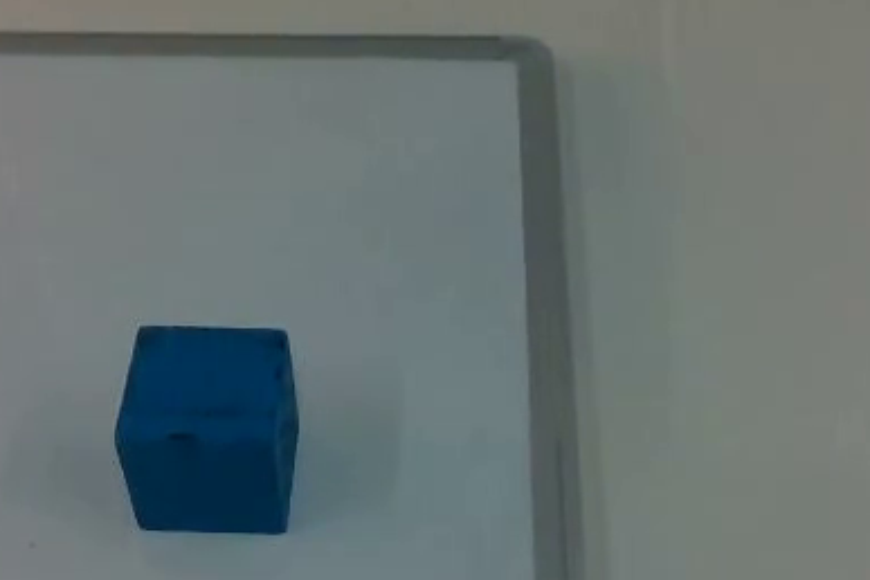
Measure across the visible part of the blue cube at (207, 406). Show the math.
Actual size: about 6.7 cm
Endpoints: (203, 530), (210, 328)
Apparent size = sqrt((210 - 203)^2 + (530 - 328)^2) = 202 px
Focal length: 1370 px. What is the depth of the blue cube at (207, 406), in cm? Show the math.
Distance = focal length * actual size / apparent size = 1370 * 6.7 / 202 = 45.4 cm
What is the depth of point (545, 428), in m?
0.49
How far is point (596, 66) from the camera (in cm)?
63.3
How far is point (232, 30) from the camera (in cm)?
65.7
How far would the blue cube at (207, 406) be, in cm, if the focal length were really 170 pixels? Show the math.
Distance = focal length * actual size / apparent size = 170 * 6.7 / 202 = 5.6 cm
